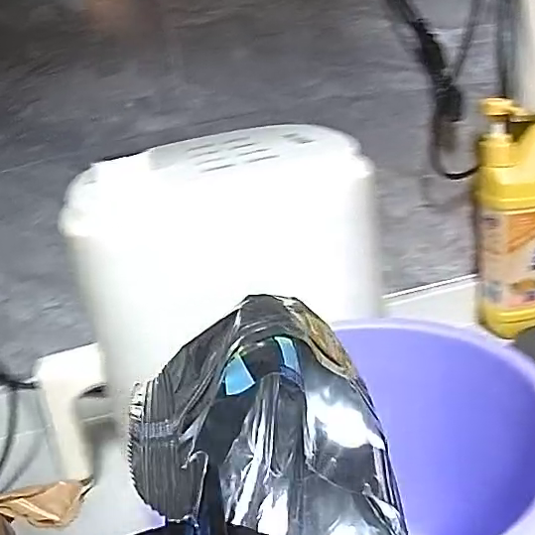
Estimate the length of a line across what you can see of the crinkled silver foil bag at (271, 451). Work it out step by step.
Real size ≈ 5.5 cm
Opposite edges: (137, 494), (378, 418)
Size in pixels = √((378 - 137)² + (494 - 418)²) = 253 px
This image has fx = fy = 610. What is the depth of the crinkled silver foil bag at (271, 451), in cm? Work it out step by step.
Distance = focal length × real size / size in pixels = 610 × 5.5 / 253 = 13.3 cm
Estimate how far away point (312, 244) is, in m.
0.34
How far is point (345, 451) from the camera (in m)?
0.13
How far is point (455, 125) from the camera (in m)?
0.55
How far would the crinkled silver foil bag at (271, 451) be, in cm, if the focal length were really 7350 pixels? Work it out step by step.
Distance = focal length × real size / size in pixels = 7350 × 5.5 / 253 = 159.8 cm
